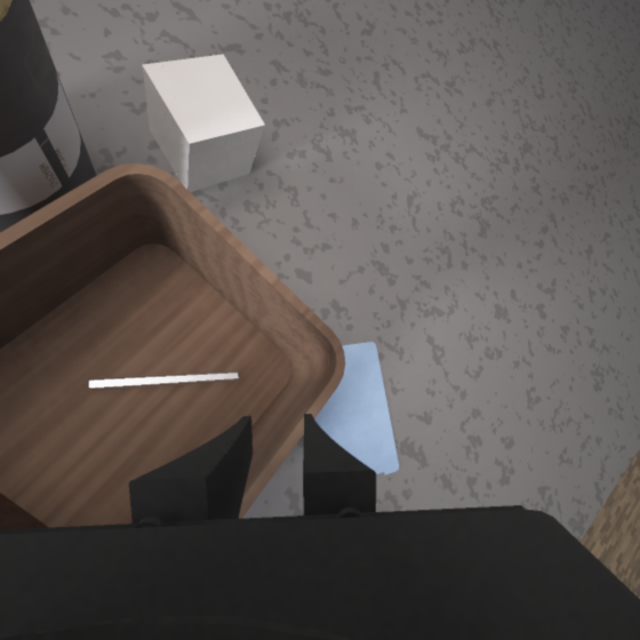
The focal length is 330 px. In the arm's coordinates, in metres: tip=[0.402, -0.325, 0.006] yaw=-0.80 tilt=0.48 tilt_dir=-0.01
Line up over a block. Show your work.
Block: pixel (201, 119)
Spot straight below the gripper: (241, 418)
Offset right in the image ≈ -0.030 m
Offset up in the image ≈ 0.150 m
Image right, in the arm's axes = (cos(yaw), sin(yaw)) = (cos(-0.80), sin(-0.80)) = (0.697, -0.717)
Image up, in the arm's axes = (-sin(yaw), cos(yaw)) = (0.717, 0.697)
Move = offset right * image right + offset up * image up = -0.030 * (0.697, -0.717) + 0.150 * (0.717, 0.697) = (0.087, 0.126) m
New position = tip + move = (0.402, -0.325) + (0.087, 0.126) = (0.489, -0.199) m
Length of the move = sqrt(0.087^2 + 0.126^2) = 0.153 m
Lined up before the move (within 0.02 m)? 0.153 >= 0.02, so no
